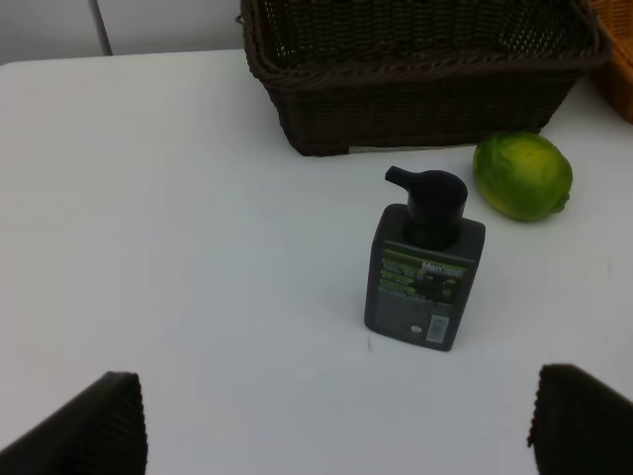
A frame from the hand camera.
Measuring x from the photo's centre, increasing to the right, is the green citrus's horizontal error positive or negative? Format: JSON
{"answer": "positive"}

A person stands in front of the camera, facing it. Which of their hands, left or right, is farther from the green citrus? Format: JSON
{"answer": "right"}

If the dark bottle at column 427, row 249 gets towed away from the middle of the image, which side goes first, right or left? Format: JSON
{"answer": "right"}

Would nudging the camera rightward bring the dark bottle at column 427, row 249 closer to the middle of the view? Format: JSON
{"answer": "yes"}

